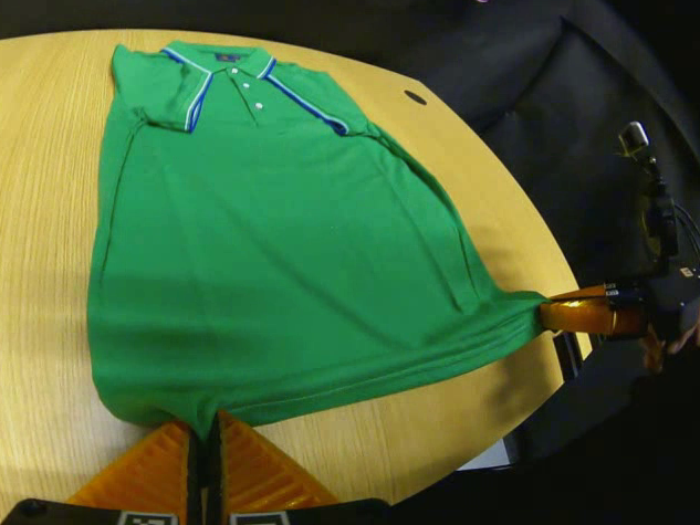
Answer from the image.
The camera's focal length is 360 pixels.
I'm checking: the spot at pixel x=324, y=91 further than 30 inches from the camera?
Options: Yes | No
No
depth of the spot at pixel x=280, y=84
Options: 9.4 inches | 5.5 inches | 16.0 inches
16.0 inches
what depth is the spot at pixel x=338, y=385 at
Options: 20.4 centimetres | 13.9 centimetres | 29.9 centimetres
20.4 centimetres
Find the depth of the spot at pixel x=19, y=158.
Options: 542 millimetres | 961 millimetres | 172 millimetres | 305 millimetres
172 millimetres
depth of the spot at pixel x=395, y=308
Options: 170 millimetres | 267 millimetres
267 millimetres
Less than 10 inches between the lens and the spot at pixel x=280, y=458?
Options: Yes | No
Yes
